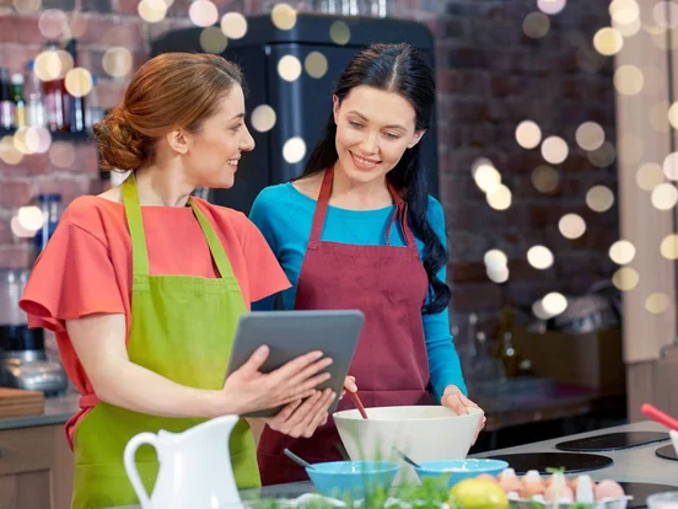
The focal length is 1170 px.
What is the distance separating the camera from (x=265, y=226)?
88.5 inches

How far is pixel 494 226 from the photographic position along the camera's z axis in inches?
168

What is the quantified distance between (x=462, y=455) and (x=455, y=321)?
95.8 inches

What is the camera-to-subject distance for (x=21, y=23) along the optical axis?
10.7 ft

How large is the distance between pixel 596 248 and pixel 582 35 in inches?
32.3

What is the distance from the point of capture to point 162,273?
1.78m

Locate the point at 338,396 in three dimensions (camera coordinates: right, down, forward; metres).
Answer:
(0.00, 0.21, 1.71)

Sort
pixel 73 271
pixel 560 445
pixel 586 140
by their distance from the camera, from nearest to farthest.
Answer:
pixel 73 271 → pixel 560 445 → pixel 586 140

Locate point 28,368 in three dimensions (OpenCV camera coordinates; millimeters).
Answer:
(-803, 294, 3027)

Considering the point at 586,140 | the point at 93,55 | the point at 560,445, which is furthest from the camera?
the point at 586,140

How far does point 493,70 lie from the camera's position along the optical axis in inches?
168

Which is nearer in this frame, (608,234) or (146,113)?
(146,113)

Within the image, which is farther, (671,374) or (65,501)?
(671,374)

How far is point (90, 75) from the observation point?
3.36 m

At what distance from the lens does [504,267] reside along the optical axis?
168 inches

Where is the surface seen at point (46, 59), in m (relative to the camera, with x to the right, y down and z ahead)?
(-0.82, -0.54, 3.27)

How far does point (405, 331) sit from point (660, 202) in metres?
1.52

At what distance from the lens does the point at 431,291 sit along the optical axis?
230 centimetres

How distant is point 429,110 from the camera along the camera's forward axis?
2.26 metres

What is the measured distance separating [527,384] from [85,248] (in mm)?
2401

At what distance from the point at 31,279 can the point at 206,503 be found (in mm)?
502

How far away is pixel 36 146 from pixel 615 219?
233 cm
